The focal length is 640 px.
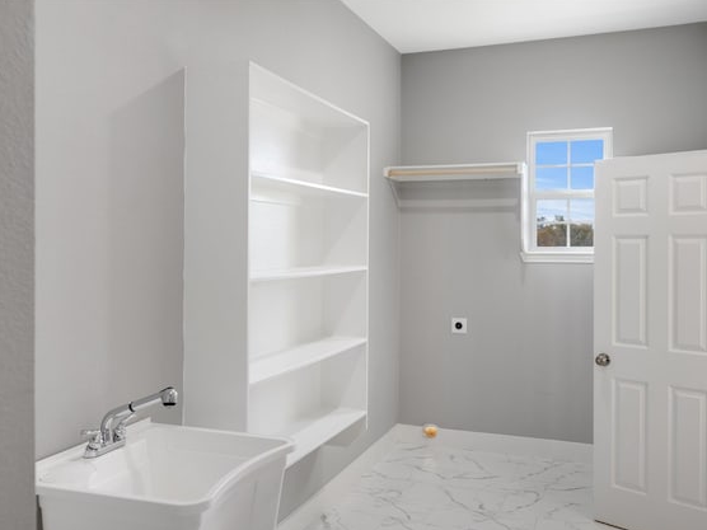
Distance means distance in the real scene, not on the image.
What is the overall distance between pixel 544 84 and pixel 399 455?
2.73 meters

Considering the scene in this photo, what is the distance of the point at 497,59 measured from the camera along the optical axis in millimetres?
4479

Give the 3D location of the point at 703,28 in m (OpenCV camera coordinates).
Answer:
(2.21, -1.49, 4.01)

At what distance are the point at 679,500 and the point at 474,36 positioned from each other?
3.04 metres

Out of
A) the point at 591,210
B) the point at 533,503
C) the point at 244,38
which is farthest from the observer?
the point at 591,210

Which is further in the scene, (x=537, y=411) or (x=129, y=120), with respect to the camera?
(x=537, y=411)

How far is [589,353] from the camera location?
4296 millimetres

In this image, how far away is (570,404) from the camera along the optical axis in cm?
433

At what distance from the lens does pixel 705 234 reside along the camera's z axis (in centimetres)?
305

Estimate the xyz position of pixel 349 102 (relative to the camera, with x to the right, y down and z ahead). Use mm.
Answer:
(-26, -965, 3795)

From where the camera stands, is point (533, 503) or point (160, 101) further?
point (533, 503)

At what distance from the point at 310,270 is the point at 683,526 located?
2.23 meters

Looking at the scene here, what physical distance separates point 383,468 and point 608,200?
2.17 meters

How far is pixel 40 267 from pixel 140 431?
62 centimetres

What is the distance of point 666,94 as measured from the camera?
4076 mm

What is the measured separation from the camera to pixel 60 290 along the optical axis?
176 cm

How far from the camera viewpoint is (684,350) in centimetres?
313

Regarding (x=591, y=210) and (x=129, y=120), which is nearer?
(x=129, y=120)

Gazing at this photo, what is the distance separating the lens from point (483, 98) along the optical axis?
4.51 metres

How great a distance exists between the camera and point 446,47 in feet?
14.9

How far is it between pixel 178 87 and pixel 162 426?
1149 millimetres

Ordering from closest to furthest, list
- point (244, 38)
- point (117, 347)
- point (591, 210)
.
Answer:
point (117, 347), point (244, 38), point (591, 210)

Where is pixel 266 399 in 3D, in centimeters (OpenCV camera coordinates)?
(-39, 61, 291)
